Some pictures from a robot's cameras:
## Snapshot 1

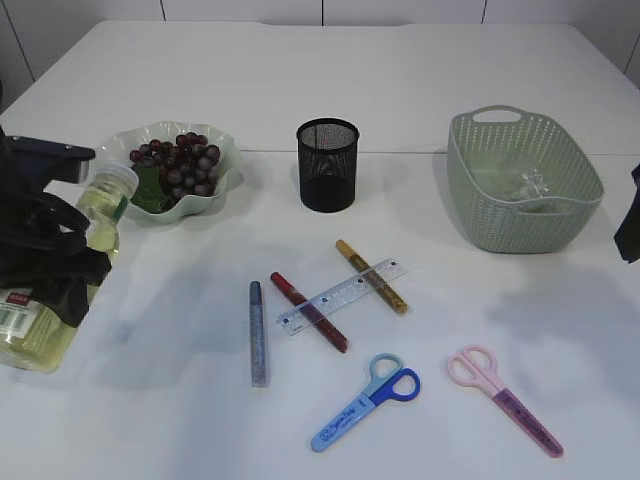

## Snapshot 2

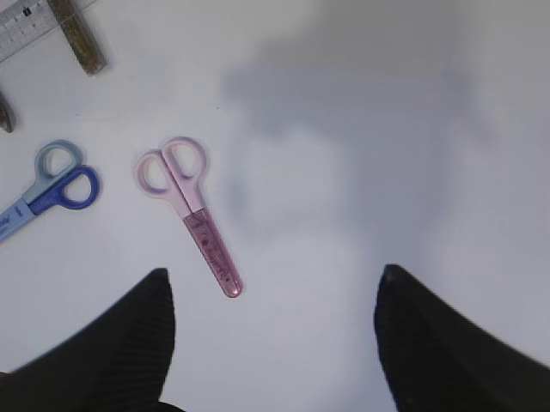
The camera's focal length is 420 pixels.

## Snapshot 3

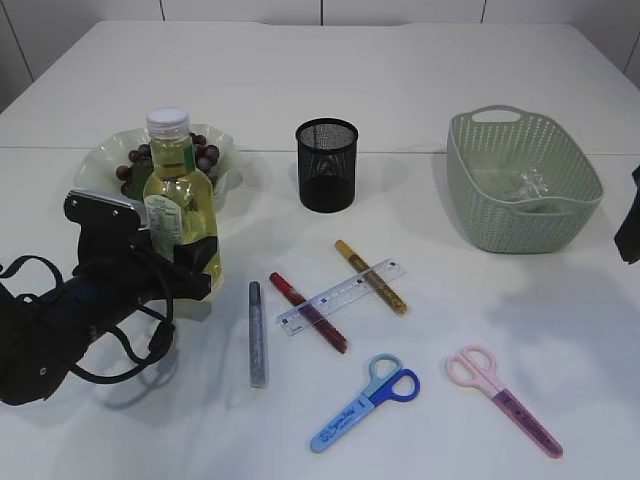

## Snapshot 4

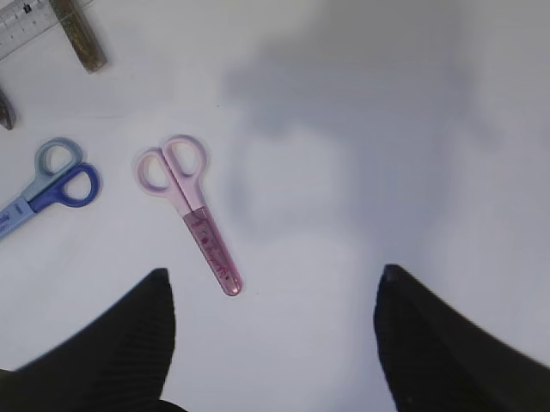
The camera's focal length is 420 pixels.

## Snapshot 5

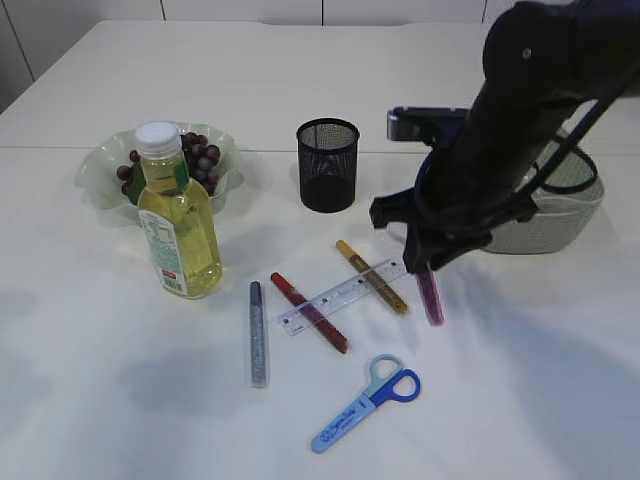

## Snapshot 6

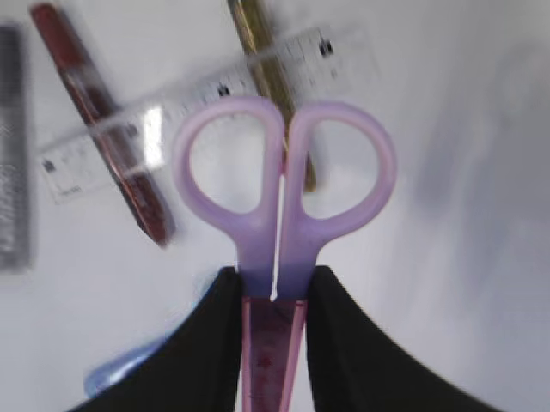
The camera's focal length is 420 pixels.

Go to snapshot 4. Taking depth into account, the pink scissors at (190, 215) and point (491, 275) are 214 mm apart.
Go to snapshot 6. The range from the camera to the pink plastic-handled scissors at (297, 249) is 112 mm.
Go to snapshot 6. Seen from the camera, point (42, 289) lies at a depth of 252 mm.
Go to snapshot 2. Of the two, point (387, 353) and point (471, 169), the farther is point (471, 169).
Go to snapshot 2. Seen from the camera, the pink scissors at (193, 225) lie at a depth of 307 mm.
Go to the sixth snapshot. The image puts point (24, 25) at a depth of 222 mm.
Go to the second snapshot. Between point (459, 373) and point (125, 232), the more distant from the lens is point (125, 232).
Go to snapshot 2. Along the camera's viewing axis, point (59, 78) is 314 mm out.
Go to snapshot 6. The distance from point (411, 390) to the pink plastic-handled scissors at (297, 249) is 52 mm.
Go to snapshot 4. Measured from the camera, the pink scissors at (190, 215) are 307 mm away.
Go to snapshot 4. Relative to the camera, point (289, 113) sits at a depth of 296 mm.
